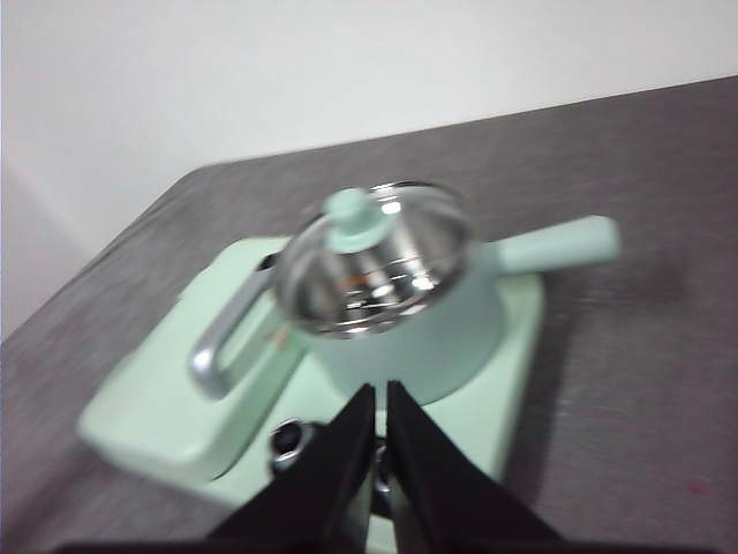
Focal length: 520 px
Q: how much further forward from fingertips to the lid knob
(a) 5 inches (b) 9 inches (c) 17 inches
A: b
